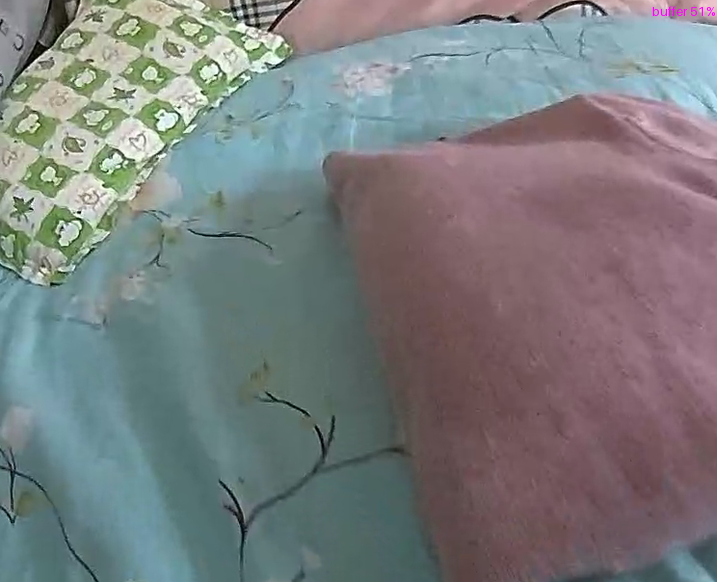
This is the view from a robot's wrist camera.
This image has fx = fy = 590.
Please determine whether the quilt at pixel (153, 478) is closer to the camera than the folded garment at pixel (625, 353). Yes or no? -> no
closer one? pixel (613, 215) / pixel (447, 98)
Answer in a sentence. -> Pretty sure it's pixel (613, 215).
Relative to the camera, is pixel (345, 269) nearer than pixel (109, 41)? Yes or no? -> yes
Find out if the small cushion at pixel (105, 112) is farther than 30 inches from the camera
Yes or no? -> no
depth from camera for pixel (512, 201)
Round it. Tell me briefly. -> 9 inches or so.
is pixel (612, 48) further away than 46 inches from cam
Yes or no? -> no
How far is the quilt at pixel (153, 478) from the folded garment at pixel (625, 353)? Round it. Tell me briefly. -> Straight line: 7 inches.
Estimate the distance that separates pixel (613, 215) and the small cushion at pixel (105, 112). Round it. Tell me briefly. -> About 18 inches.
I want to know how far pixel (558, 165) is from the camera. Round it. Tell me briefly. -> About 10 inches from the camera.
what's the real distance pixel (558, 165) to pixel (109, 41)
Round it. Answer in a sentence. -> It's about 19 inches.
